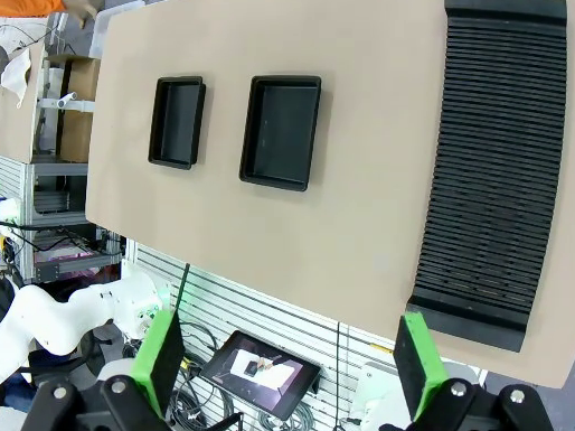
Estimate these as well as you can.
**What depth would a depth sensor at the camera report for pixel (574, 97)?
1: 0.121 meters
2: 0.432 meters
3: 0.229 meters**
2

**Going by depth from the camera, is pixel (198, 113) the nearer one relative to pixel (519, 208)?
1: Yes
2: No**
2

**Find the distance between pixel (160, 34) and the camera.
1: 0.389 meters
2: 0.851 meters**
2

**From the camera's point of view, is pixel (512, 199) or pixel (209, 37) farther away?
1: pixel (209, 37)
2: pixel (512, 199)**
1

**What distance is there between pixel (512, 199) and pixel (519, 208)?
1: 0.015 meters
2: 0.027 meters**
1

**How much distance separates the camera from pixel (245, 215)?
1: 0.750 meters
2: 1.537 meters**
1

